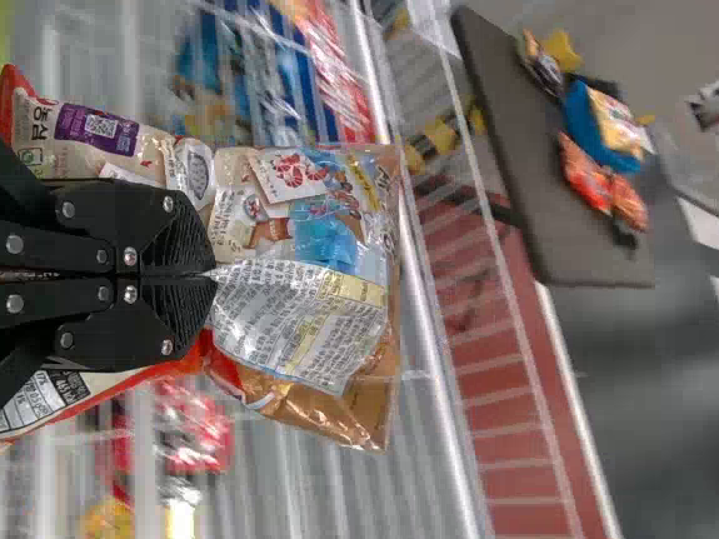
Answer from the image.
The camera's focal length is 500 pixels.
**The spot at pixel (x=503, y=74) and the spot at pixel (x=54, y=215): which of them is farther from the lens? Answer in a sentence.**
My answer is the spot at pixel (x=503, y=74).

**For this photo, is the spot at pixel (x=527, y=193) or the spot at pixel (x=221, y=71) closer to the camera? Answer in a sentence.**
The spot at pixel (x=221, y=71) is closest.

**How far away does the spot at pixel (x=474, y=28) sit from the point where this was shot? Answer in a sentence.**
It's about 124.8 centimetres away.

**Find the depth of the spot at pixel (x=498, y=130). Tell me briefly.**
Roughly 113.5 centimetres.

